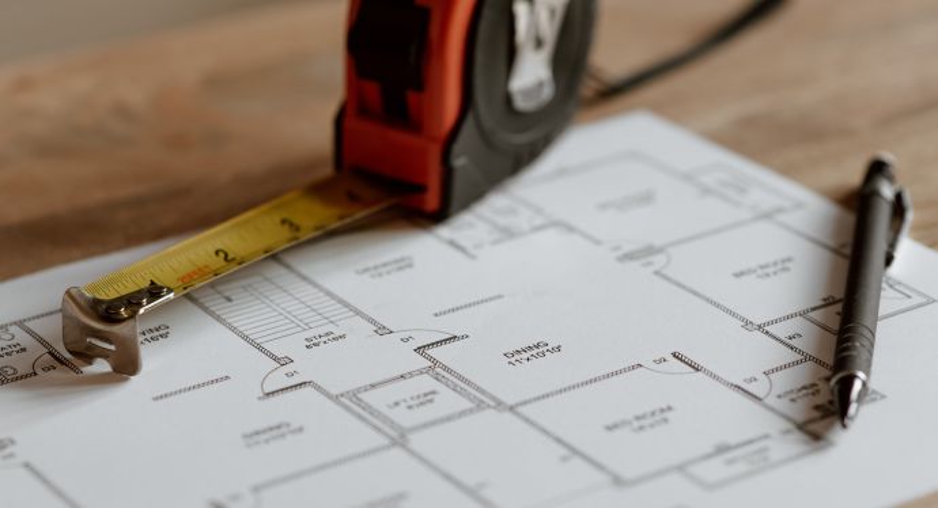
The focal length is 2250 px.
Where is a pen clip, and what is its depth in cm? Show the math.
Location: (899, 222)
Edges: (888, 266), (906, 190)
Size in pixels = √((906 − 888)² + (266 − 190)²) = 78 px
Actual size ≈ 2.7 cm
Distance from the camera = focal length × actual size ÷ size in pixels = 2250 × 2.7 ÷ 78 = 77.9 cm
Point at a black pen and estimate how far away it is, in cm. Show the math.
Location: (866, 283)
Edges: (842, 424), (888, 155)
Size in pixels = √((888 − 842)² + (424 − 155)²) = 273 px
Actual size ≈ 8.8 cm
Distance from the camera = focal length × actual size ÷ size in pixels = 2250 × 8.8 ÷ 273 = 72.5 cm
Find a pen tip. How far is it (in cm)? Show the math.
Location: (847, 398)
Edges: (844, 428), (850, 376)
Size in pixels = √((850 − 844)² + (428 − 376)²) = 52 px
Actual size ≈ 1.5 cm
Distance from the camera = focal length × actual size ÷ size in pixels = 2250 × 1.5 ÷ 52 = 64.9 cm
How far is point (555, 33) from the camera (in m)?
0.819
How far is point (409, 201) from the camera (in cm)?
78.5
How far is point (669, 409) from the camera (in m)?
0.666
